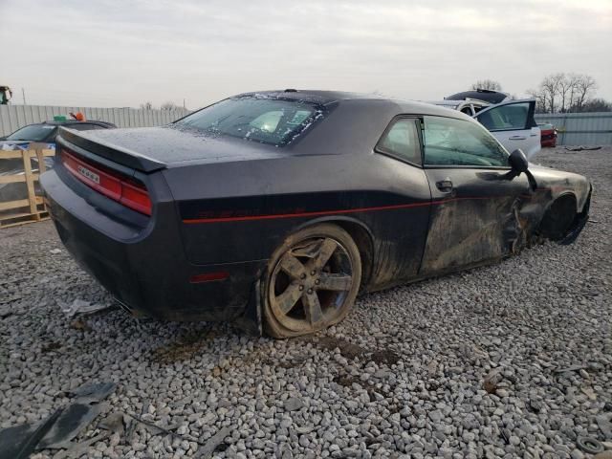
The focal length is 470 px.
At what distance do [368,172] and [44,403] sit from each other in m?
2.12

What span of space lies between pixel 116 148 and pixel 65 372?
1212 millimetres

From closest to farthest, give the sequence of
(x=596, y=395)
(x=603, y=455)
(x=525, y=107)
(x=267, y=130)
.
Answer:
(x=603, y=455)
(x=596, y=395)
(x=267, y=130)
(x=525, y=107)

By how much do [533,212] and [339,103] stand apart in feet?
7.91

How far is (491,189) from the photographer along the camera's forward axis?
3.76 m

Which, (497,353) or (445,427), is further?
(497,353)

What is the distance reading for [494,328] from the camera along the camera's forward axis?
317 centimetres

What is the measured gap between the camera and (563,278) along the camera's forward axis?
4156 millimetres

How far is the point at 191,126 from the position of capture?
3.40 meters

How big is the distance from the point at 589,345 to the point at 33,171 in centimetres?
668

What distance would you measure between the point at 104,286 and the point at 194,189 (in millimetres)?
820

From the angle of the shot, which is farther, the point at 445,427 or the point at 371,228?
the point at 371,228

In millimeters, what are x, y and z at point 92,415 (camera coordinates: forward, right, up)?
(2125, -969, -843)

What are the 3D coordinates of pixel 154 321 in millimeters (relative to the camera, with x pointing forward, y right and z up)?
(3057, -988, -602)

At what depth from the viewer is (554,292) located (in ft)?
12.6

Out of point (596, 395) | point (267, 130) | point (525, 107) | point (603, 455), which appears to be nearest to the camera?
point (603, 455)

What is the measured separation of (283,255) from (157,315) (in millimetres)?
739

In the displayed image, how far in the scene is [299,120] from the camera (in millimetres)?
2955

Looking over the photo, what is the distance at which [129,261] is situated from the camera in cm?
222

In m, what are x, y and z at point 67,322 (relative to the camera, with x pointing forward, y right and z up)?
(2.99, -1.52, -0.60)

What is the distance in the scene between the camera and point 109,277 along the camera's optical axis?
2434mm

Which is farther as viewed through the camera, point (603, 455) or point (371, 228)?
point (371, 228)

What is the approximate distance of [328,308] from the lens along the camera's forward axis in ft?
9.90
